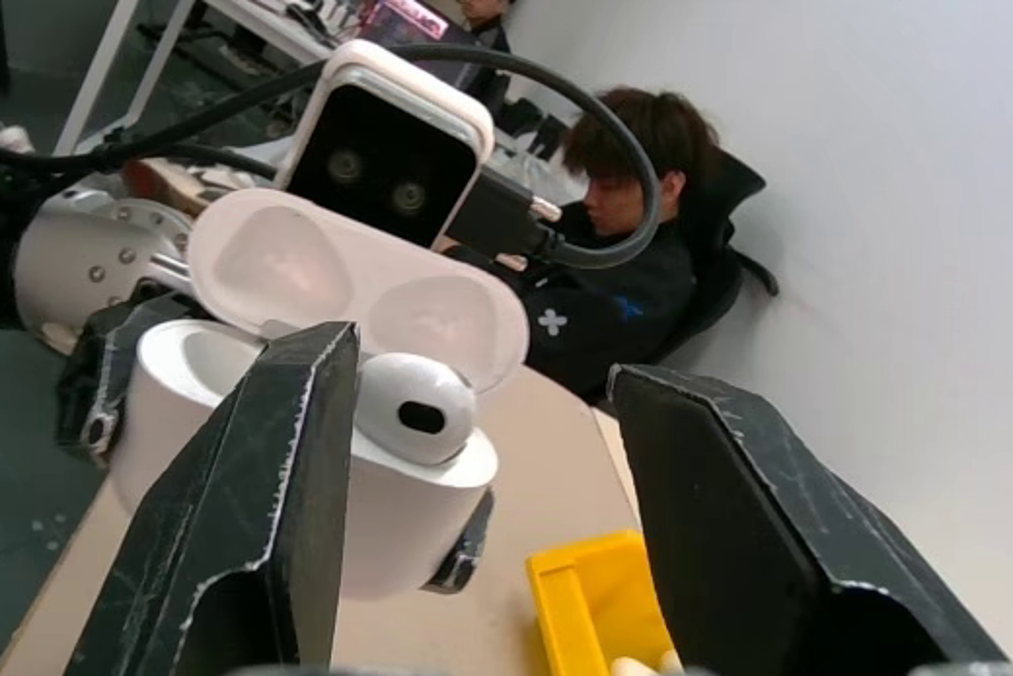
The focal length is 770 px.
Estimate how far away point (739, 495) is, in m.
0.069
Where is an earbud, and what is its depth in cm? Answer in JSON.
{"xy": [415, 408], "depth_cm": 12.5}
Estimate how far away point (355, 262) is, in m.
0.148
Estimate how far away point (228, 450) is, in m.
0.067
